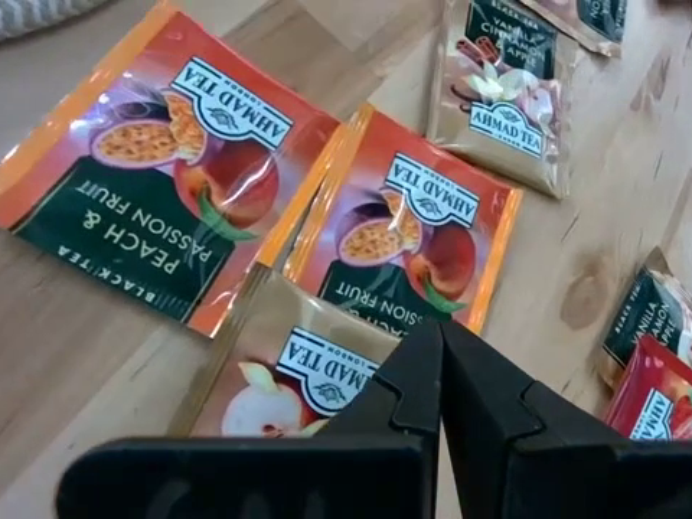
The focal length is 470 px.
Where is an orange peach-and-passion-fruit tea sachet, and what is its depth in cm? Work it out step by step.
Location: (157, 185)
Endpoints: (83, 270), (235, 54)
Apparent size = sqrt((235 - 83)**2 + (270 - 54)**2) = 264 px
True size ~ 7.3 cm
Distance = focal length * true size / apparent size = 470 * 7.3 / 264 = 13.0 cm
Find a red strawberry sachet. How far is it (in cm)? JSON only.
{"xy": [669, 405], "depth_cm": 17.1}
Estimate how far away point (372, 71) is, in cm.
15.9
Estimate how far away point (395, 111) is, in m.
0.160
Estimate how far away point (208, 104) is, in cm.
12.9
